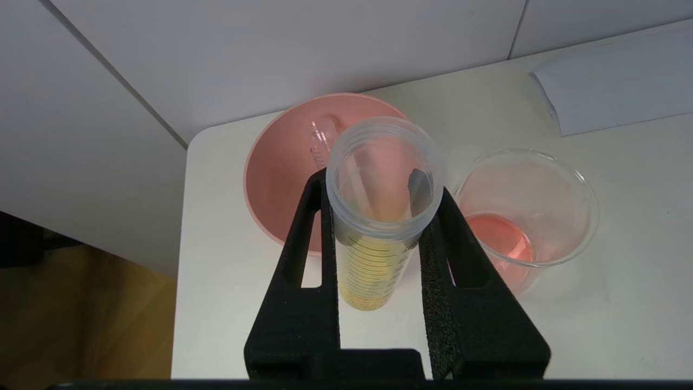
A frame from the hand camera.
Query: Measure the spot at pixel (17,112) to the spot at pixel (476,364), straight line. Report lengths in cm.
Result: Just about 47.7 cm.
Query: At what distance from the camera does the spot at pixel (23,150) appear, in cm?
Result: Roughly 41.5 cm from the viewpoint.
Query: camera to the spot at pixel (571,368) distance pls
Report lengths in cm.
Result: It's 26.0 cm away.
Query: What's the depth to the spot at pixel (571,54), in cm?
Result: Its depth is about 37.8 cm.
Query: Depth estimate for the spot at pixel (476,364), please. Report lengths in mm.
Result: The depth is 63 mm.
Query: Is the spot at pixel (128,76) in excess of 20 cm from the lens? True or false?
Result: true
